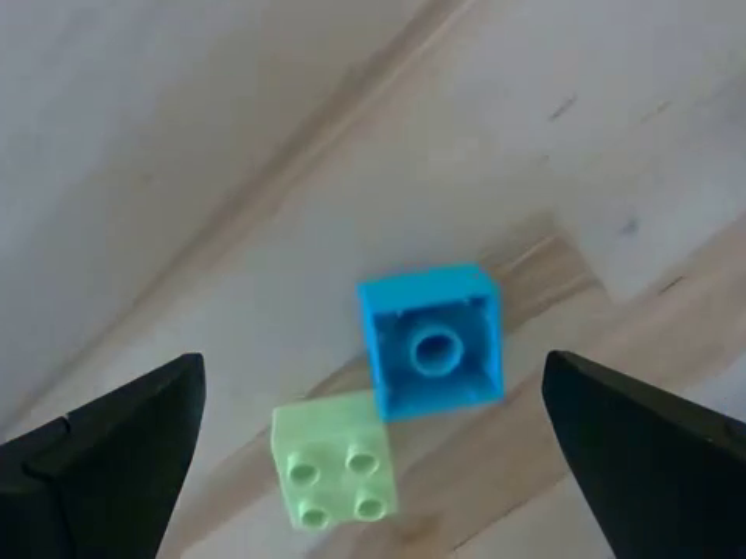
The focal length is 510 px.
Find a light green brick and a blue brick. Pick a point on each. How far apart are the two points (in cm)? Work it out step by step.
Light green brick: pixel (333, 463), depth ≈ 13.8 cm
Blue brick: pixel (431, 342), depth ≈ 12.8 cm
Difference in the image plane ≈ 4.2 cm
Depth difference = 13.8 − 12.8 = 1.0 cm
Straight-line distance = √(difference in the image plane² + depth difference²) = √(4.2² + 1.0²) = 4.3 cm
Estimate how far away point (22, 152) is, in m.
0.123
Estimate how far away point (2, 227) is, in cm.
12.9
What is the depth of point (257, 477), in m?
0.163
